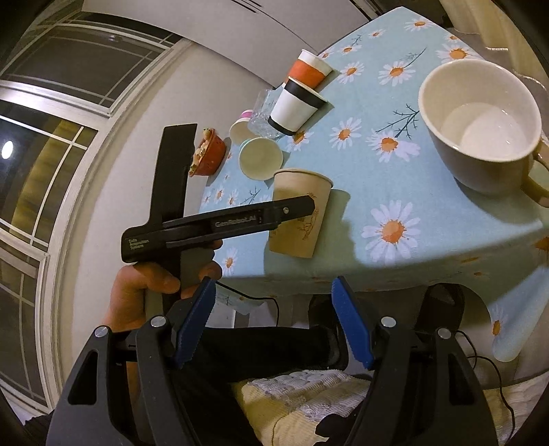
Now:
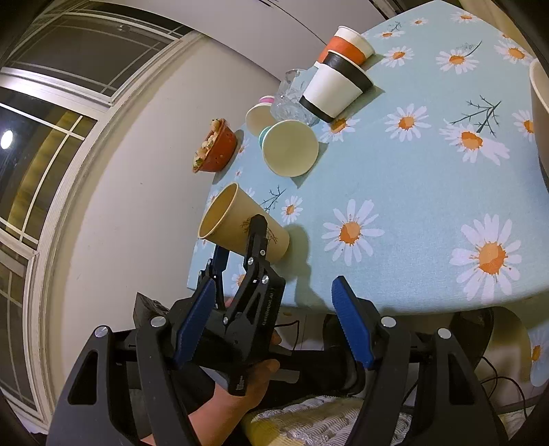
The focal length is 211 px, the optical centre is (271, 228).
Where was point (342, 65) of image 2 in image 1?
[298, 90]
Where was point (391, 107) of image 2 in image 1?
[336, 121]
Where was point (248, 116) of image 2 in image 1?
[232, 129]
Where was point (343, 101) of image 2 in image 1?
[301, 118]
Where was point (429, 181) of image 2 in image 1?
[352, 179]
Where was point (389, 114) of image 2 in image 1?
[334, 127]
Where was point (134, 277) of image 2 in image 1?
hidden
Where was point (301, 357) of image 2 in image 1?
[286, 333]
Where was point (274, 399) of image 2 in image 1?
[262, 369]
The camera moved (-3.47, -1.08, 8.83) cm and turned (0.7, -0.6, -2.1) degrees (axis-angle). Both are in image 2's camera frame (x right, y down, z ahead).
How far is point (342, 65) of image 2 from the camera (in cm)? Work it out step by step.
Match in image 1: (298, 90)
Lens distortion: too large to triangulate
Depth by eye ≈ 18.7 cm
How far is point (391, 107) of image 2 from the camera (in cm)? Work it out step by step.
Match in image 1: (336, 121)
Lens distortion: too large to triangulate
Depth by eye ≈ 18.6 cm
